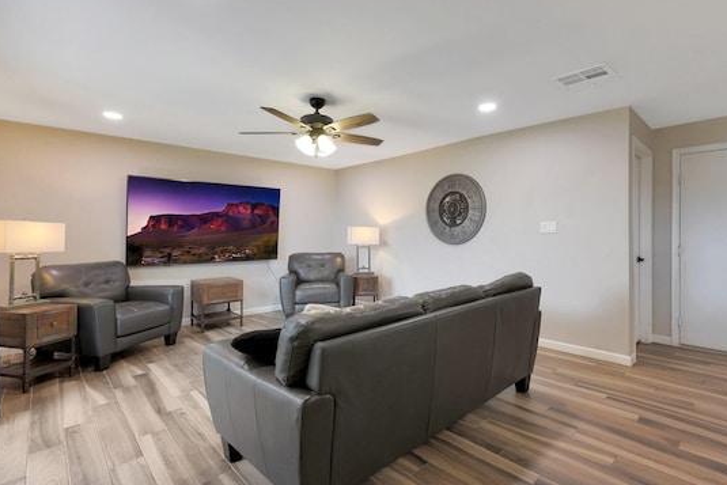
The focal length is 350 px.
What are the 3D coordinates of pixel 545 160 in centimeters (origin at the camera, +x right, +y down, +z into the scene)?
(193, -86, 361)

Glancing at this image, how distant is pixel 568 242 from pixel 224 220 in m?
4.35

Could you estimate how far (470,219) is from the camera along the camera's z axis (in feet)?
14.1

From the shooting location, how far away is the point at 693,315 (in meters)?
3.59

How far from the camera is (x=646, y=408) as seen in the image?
241cm

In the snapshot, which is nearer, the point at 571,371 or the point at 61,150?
the point at 571,371

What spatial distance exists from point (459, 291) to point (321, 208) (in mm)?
4385

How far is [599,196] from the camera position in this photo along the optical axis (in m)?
3.23

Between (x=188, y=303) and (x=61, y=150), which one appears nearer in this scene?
(x=61, y=150)

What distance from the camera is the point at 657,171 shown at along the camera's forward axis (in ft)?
12.4

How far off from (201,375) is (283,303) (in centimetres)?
180

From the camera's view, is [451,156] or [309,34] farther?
[451,156]

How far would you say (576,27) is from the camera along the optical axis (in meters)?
1.91

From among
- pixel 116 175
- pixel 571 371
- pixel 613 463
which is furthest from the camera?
pixel 116 175

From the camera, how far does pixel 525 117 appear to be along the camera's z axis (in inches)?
135

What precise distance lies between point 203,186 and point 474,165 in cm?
358

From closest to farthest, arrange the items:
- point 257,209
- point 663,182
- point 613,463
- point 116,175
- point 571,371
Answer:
point 613,463 → point 571,371 → point 663,182 → point 116,175 → point 257,209

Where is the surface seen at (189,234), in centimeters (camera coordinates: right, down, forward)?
(-228, -12, 484)

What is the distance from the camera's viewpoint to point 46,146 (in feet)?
13.4

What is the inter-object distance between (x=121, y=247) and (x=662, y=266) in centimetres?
631

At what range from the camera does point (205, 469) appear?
1.91 meters

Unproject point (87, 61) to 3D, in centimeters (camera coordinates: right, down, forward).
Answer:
(-187, -123, 250)

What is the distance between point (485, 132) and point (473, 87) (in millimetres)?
1336
